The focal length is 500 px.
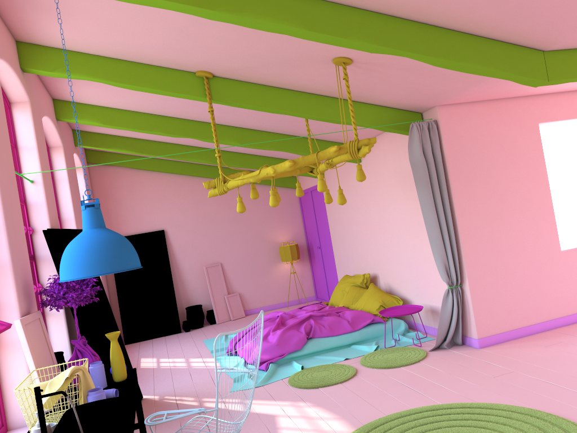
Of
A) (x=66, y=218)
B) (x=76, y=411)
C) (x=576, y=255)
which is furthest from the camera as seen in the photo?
(x=66, y=218)

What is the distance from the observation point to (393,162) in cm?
721

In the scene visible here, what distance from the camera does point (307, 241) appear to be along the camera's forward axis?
1167cm

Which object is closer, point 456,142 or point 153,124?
point 456,142

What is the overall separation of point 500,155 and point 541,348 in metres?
2.31

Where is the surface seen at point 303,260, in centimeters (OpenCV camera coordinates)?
(35, 89, 1170)

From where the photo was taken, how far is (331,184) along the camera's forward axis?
9640 mm

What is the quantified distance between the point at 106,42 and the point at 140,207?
244 inches

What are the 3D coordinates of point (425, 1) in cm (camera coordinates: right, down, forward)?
(102, -164, 371)

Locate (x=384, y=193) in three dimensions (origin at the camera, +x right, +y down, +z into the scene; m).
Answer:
(1.46, -0.44, 7.61)

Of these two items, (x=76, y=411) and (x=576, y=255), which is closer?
(x=76, y=411)

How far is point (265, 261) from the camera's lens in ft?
37.6

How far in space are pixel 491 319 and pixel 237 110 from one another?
422 cm

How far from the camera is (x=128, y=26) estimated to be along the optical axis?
4540 millimetres

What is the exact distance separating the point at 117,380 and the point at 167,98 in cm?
388

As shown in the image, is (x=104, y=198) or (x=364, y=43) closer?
(x=364, y=43)

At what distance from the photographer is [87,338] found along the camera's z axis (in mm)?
5079

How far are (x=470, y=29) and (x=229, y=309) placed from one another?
8.17 m

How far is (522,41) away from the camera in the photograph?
4.20m

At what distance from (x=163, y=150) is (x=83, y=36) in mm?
4355

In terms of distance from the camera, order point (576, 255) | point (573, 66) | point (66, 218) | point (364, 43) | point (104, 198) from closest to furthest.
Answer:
point (364, 43) < point (573, 66) < point (576, 255) < point (66, 218) < point (104, 198)

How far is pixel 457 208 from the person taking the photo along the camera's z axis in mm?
5956

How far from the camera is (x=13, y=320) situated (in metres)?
3.59
